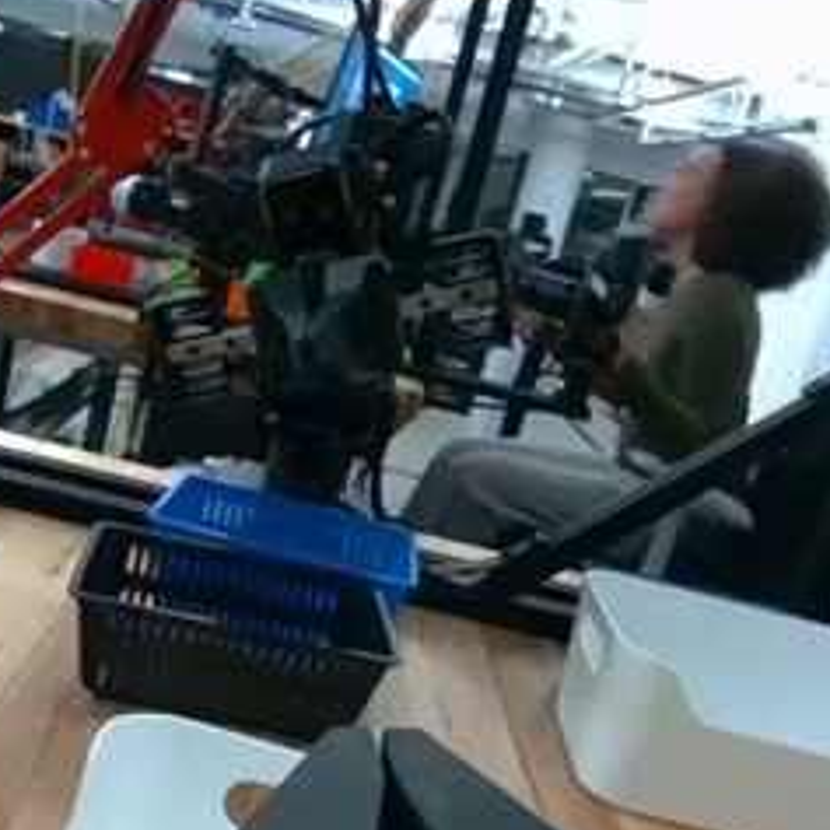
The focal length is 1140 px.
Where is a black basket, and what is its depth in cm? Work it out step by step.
Position in the image: (232, 635)
Edge pixels: (80, 603), (384, 672)
Apparent span = √((384 − 80)² + (672 − 603)²) = 312 px
Real span ≈ 14.7 cm
Depth = focal length × real span ÷ apparent span = 1140 × 14.7 ÷ 312 = 53.7 cm
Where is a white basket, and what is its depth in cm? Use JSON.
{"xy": [730, 765], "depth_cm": 54.5}
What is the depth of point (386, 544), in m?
0.699
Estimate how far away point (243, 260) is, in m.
0.693
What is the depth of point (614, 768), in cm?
56.8
